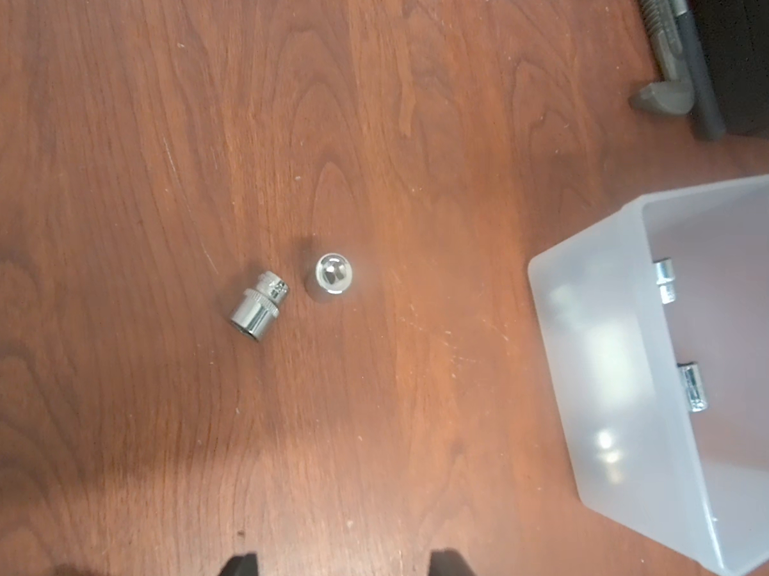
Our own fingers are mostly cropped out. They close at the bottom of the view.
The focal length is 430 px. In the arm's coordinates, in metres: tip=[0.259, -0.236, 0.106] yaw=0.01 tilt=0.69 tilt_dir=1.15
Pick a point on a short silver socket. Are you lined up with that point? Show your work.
Short silver socket: pixel (256, 313)
Where the gripper would land, going straight down: (275, 481)
Offset right in the image ≈ -0.012 m
Offset up in the image ≈ 0.065 m
Image right, in the arm's axes = (cos(yaw), sin(yaw)) = (cos(0.01), sin(0.01)) = (1.000, 0.010)
Image up, in the arm's axes = (-sin(yaw), cos(yaw)) = (-0.010, 1.000)
Move = offset right × image right + offset up × image up = -0.012 × (1.000, 0.010) + 0.065 × (-0.010, 1.000) = (-0.013, 0.065) m
Target = tip + move = (0.259, -0.236) + (-0.013, 0.065) = (0.246, -0.171) m
Length of the move = √((-0.013)² + 0.065²) = 0.066 m
Lined up (within 0.02 m)? 0.066 ≥ 0.02, so no
